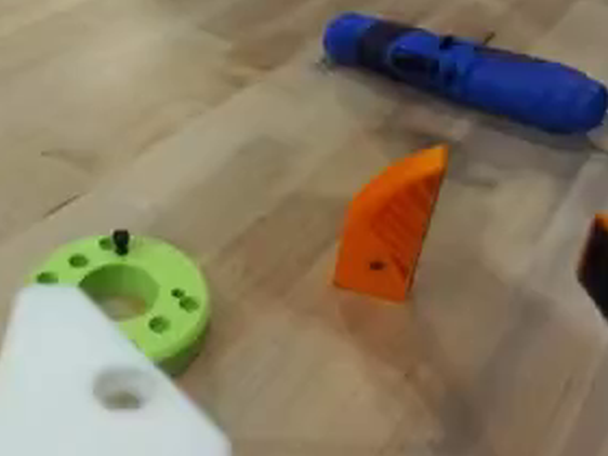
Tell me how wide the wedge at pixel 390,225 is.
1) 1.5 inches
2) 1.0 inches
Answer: 1) 1.5 inches
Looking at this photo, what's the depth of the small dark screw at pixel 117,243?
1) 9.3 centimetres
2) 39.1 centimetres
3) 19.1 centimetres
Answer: 2) 39.1 centimetres
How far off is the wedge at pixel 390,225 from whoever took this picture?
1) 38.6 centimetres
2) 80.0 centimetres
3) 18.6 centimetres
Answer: 1) 38.6 centimetres
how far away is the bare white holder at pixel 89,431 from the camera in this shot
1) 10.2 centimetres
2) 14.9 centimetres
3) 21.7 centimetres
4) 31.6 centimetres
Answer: 1) 10.2 centimetres
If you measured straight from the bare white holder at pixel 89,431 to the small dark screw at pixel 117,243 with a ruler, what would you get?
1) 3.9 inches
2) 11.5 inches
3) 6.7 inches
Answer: 2) 11.5 inches
